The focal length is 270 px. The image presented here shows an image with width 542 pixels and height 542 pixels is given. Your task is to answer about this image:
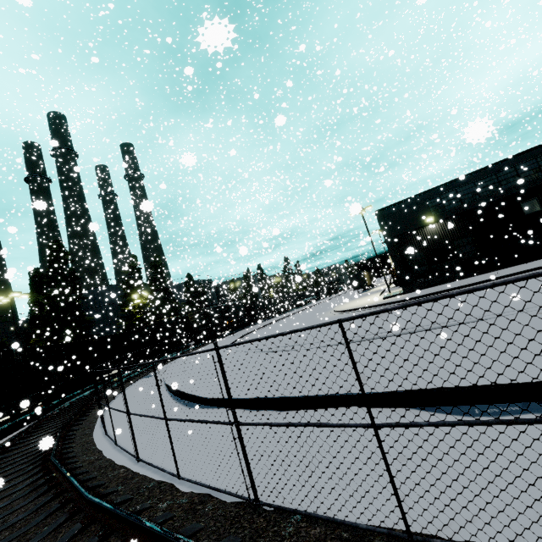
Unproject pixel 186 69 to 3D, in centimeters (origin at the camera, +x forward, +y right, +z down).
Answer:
(335, -104, -250)

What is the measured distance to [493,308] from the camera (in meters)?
10.7

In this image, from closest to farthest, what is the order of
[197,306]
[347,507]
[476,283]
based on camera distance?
[347,507], [476,283], [197,306]

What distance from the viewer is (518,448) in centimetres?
321

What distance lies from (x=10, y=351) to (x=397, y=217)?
96.3 ft

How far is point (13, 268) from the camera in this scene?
6.91m

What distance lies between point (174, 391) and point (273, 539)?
424 inches

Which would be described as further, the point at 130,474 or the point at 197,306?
the point at 197,306

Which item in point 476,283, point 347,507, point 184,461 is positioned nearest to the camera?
point 347,507

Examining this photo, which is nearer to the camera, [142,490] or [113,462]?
[142,490]

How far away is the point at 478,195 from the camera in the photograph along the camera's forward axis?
21.5 meters

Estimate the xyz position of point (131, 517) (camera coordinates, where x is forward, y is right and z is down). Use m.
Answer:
(3.47, -1.79, 3.16)

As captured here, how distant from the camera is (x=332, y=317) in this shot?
25.8 m

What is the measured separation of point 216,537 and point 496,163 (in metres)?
27.6

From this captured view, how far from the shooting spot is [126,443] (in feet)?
24.6

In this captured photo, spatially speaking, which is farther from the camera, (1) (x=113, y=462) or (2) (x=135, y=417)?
(2) (x=135, y=417)

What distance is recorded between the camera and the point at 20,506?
5.31 m

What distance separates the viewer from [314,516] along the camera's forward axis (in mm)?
3031

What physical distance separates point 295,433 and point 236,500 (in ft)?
5.62

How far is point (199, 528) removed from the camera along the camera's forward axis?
328 cm

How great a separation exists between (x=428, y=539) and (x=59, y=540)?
4.81m

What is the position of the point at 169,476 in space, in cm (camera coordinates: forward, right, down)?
(500, -187, 379)

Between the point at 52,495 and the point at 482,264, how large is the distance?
26896mm
